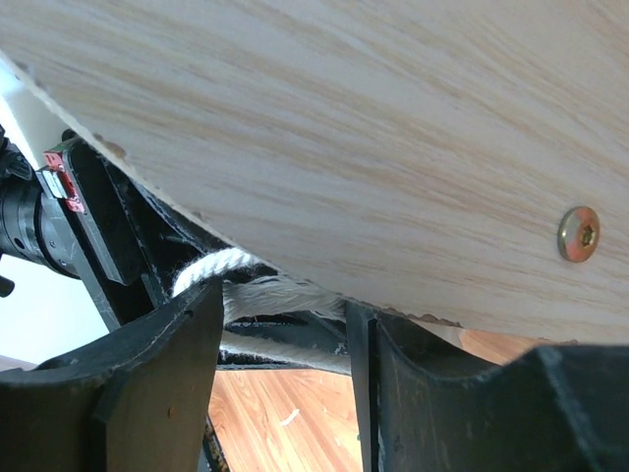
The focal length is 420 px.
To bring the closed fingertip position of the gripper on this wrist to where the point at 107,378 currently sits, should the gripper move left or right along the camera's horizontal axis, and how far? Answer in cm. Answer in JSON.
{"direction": "left", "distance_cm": 2.1}

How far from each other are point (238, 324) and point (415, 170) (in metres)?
0.108

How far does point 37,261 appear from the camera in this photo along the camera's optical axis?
0.181 m

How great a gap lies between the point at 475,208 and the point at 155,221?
0.106 m

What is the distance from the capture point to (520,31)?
0.071 metres

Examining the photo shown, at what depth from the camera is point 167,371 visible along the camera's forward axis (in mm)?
85

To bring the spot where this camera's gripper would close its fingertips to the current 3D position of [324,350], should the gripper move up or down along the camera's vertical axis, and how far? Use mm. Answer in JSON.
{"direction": "down", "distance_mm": 24}

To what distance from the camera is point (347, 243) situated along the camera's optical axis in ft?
0.191

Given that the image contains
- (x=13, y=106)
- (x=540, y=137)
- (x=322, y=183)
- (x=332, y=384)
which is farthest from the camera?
(x=332, y=384)

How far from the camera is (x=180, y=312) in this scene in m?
0.108

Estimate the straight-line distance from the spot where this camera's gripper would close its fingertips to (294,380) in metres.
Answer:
0.239

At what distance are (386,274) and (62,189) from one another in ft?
0.345

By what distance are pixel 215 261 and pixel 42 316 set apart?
803 mm

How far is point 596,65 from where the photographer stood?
0.084 metres

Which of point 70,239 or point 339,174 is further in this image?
point 70,239

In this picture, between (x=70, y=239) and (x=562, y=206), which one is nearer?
(x=562, y=206)

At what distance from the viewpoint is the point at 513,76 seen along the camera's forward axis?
0.071 meters

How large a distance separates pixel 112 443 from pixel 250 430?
0.389 m

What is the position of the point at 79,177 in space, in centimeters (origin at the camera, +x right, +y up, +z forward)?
(-6.8, 1.7, 11.9)

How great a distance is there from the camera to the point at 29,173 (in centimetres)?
17.2

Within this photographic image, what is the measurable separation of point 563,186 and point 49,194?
13.6cm

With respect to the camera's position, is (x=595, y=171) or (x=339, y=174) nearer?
(x=339, y=174)

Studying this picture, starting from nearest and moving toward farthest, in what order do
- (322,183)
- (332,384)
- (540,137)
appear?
1. (322,183)
2. (540,137)
3. (332,384)

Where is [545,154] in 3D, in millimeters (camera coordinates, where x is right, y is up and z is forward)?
(42, 15, 78)

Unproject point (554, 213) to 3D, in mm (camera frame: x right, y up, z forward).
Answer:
(45, 4, 81)

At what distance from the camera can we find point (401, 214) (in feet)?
0.204

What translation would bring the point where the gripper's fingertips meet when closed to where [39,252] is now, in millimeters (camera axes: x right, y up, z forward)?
(-106, 10, 26)
